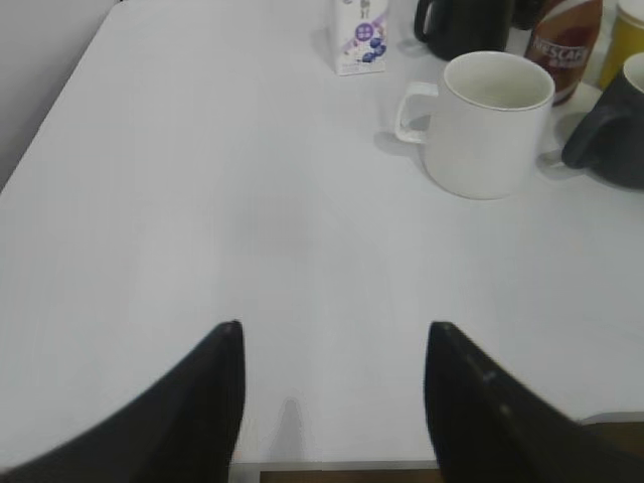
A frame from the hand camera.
> Estimate depth: the surface at (x=249, y=227). Use centimetres. Digits only.
39.1
> Estimate depth: the surface at (x=362, y=348). Use centimetres. Digits only.
32.0
> Estimate depth: the surface at (x=18, y=443). Use centimetres. Digits only.
28.3
> Estimate depth: the surface at (x=560, y=247). Use centimetres. Digits only.
37.5
> Estimate depth: the surface at (x=338, y=381). Use centimetres. Digits only.
30.5
> Estimate depth: the surface at (x=624, y=303). Use centimetres. Digits only.
34.1
> Depth estimate for the surface at (x=489, y=420), please. Use centimetres. Digits only.
7.8
> dist the surface at (x=362, y=348) to the surface at (x=489, y=420) in centimetres? Digits only.
24.7
